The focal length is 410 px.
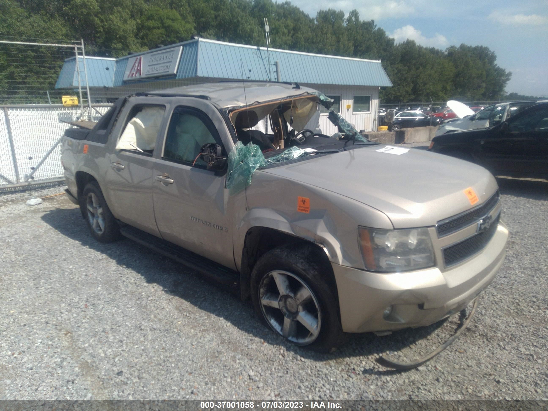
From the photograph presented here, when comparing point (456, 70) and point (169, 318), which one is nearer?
point (169, 318)

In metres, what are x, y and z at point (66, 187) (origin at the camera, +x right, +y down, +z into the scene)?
(-4.79, -0.41, 9.38)

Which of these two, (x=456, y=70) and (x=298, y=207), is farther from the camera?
(x=456, y=70)

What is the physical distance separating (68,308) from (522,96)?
6500 centimetres

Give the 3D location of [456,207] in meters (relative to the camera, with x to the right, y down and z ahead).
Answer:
(1.24, 0.01, 2.76)

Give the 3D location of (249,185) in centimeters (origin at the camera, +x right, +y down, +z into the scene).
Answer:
(-19, -16, 321)

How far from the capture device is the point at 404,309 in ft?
8.50

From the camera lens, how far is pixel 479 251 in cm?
297

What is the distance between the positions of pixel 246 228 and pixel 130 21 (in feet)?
133

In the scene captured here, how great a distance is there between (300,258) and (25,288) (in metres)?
3.24

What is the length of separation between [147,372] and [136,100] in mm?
3032

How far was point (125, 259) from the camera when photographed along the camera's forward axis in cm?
503

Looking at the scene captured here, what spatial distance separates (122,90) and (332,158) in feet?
60.8

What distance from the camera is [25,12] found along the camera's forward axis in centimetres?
2791

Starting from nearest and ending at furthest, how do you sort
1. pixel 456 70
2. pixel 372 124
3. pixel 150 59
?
pixel 150 59 < pixel 372 124 < pixel 456 70

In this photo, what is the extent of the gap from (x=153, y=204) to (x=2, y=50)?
1308 cm

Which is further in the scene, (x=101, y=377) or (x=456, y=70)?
(x=456, y=70)

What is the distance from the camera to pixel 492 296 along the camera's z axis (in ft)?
12.6

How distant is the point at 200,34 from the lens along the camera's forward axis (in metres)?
44.7

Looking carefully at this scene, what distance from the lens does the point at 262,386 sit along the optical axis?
2.76 metres

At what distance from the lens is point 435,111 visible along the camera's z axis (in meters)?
39.4

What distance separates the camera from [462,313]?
11.5 ft

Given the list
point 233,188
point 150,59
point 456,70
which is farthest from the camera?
point 456,70
